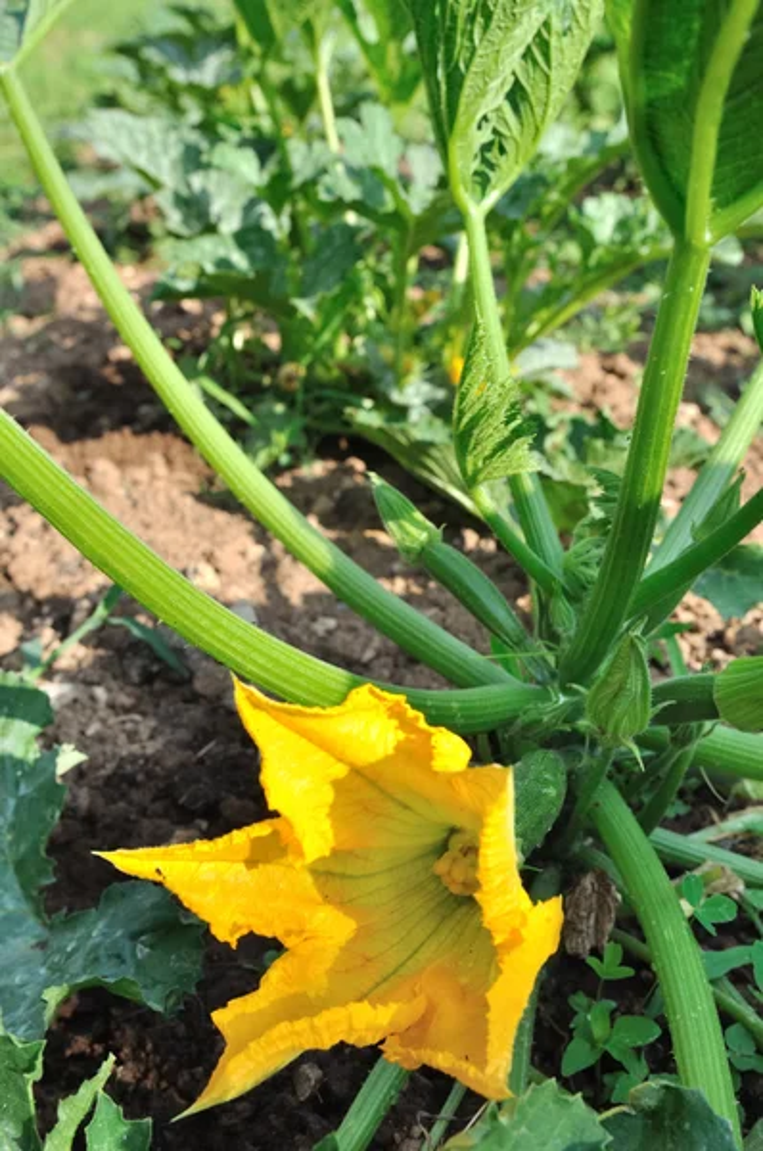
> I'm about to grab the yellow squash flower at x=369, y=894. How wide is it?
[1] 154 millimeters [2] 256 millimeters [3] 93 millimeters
1
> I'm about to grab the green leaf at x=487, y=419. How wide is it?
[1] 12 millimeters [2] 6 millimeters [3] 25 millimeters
3
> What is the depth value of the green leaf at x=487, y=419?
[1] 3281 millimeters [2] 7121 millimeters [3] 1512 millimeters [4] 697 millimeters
4
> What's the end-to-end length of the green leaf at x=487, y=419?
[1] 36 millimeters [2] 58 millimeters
2
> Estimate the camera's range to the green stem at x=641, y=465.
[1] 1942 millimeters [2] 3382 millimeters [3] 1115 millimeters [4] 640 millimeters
4
